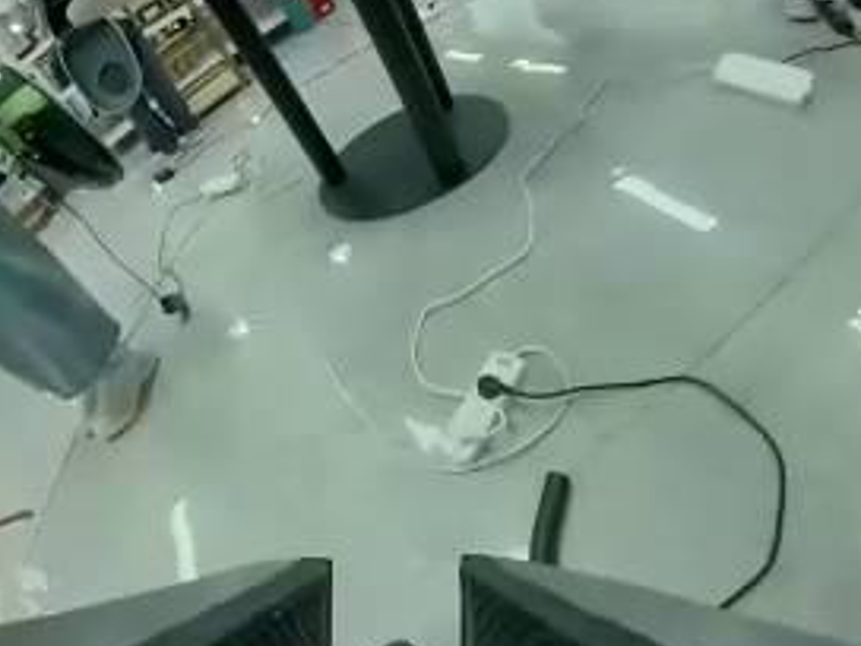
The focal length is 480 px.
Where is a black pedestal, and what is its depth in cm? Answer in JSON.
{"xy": [390, 178], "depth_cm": 127.3}
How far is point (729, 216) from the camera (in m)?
0.739
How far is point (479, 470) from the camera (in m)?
0.674
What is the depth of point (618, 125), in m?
1.018
